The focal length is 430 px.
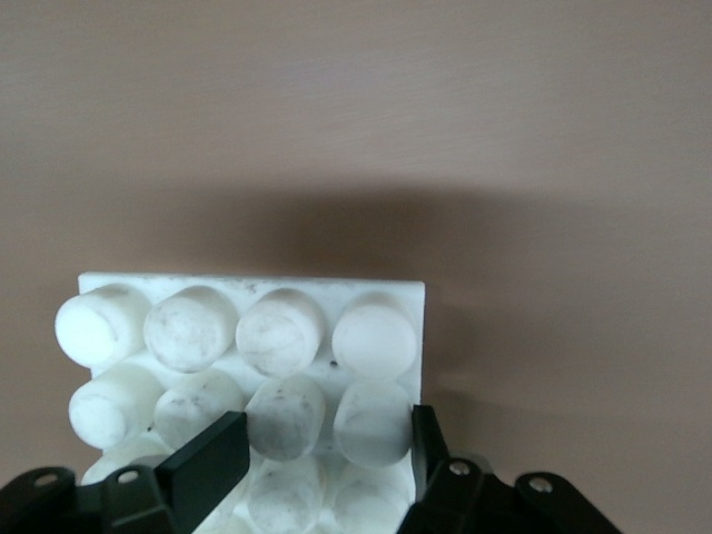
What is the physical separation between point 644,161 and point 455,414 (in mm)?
109

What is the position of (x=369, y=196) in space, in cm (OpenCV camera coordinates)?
(0.4, -2.5, 14.8)

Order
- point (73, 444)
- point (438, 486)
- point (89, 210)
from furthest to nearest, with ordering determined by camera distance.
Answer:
point (73, 444)
point (89, 210)
point (438, 486)

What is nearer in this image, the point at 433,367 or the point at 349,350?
the point at 349,350

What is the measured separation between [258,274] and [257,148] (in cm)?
4.5

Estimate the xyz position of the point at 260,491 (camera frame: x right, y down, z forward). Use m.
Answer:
(-0.034, 0.076, 0.147)

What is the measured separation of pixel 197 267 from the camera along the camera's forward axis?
6.25 inches

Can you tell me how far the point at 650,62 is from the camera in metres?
0.132

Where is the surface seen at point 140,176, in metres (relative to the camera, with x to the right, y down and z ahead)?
(-0.078, -0.033, 0.153)

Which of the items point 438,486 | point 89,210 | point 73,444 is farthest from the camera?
point 73,444

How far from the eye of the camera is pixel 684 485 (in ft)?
0.525

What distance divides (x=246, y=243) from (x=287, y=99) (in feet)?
0.169

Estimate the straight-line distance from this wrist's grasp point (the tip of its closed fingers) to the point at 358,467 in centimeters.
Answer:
1.9

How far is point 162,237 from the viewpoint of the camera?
0.157 meters

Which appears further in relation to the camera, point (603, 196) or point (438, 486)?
point (603, 196)

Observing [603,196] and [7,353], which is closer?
[603,196]

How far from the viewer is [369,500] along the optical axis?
0.146 m

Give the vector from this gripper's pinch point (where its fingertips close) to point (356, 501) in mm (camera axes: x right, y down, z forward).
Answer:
(10, 20, -18)

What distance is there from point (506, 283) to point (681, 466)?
0.318 feet

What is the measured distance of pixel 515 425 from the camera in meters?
0.161

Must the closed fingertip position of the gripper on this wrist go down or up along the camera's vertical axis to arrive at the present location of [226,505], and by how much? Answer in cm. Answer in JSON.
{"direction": "down", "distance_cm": 2.3}

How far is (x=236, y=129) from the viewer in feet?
0.482

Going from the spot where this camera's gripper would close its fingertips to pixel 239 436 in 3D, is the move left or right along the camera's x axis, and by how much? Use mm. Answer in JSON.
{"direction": "left", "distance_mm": 30}

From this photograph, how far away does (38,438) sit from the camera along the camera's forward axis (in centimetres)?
18.0

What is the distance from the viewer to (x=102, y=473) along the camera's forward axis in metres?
0.142

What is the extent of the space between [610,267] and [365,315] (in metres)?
0.086

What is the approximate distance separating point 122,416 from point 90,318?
3.5cm
